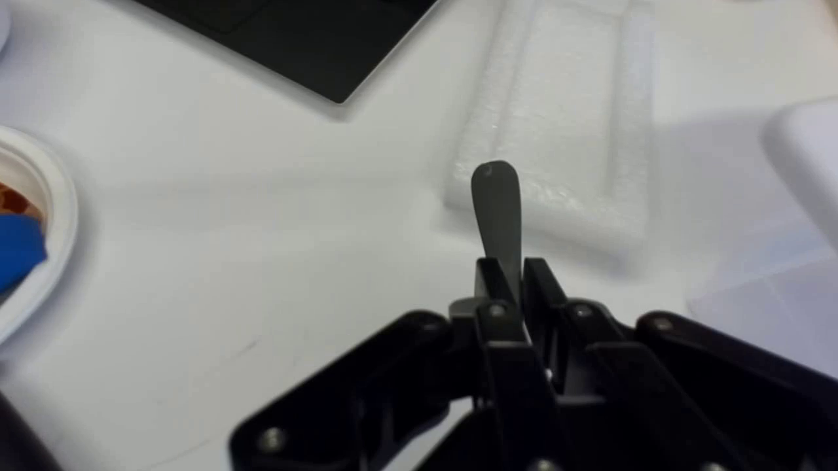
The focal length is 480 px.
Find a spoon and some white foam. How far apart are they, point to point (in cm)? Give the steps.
Spoon: at (497, 202), depth ≈ 19.0 cm
White foam: at (569, 117), depth ≈ 32.5 cm
Difference across the image ≈ 9.7 cm
Depth difference = 32.5 − 19.0 = 13.5 cm
Straight-line distance = √(difference across the image² + depth difference²) = √(9.7² + 13.5²) = 16.6 cm
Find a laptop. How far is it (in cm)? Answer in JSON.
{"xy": [327, 58], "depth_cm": 33.2}
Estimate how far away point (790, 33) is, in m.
0.449
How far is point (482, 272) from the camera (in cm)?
15.8
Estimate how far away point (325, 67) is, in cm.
32.8
